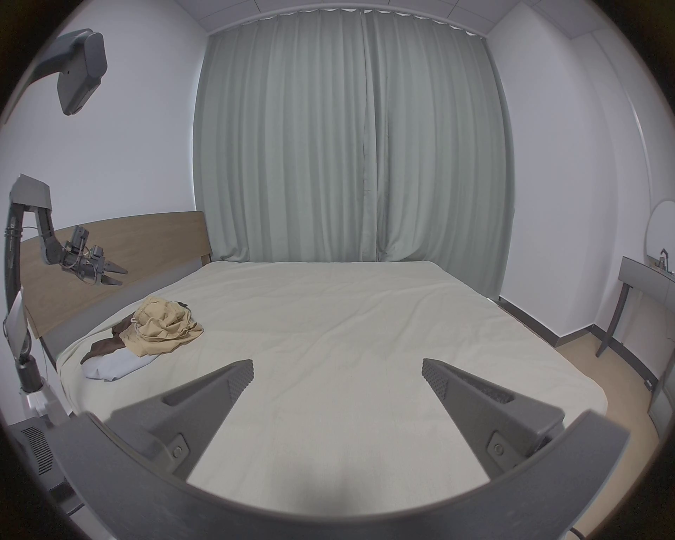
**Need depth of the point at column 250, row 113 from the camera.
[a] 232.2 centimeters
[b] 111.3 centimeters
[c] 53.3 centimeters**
b

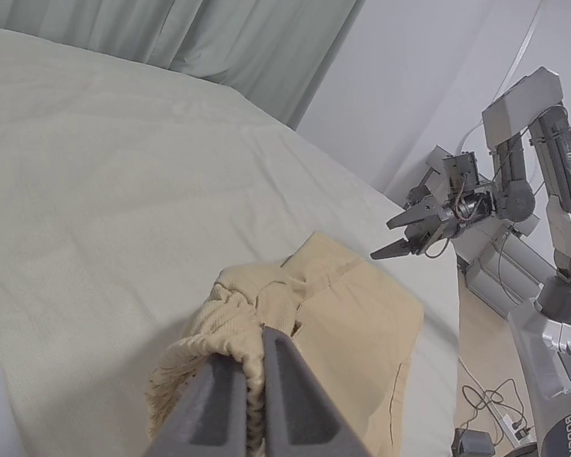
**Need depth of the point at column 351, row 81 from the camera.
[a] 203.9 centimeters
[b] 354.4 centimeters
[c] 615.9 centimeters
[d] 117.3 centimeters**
a

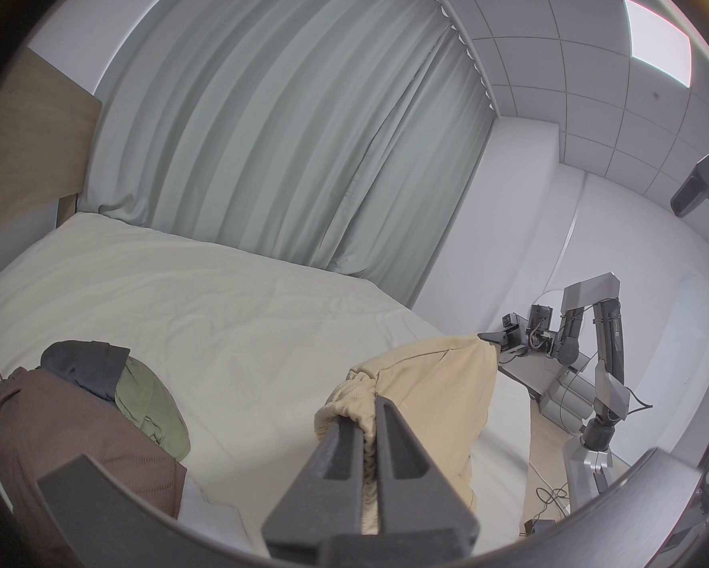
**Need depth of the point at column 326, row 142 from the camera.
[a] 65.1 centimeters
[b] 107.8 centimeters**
b

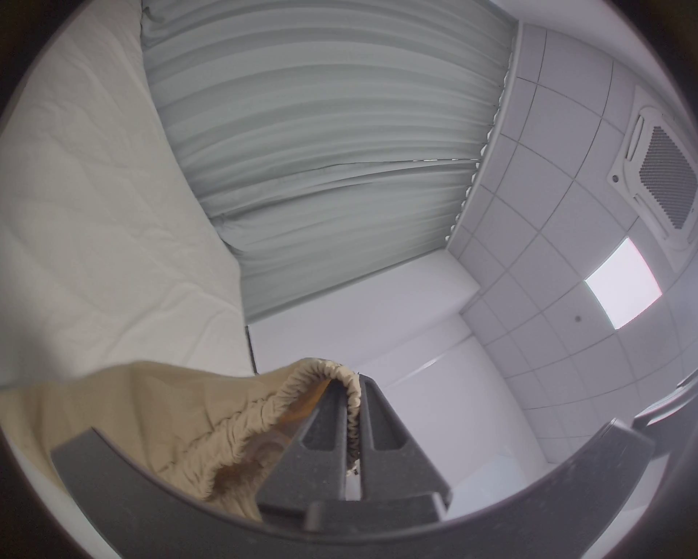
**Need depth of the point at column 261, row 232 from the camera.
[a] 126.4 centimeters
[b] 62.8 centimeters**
a

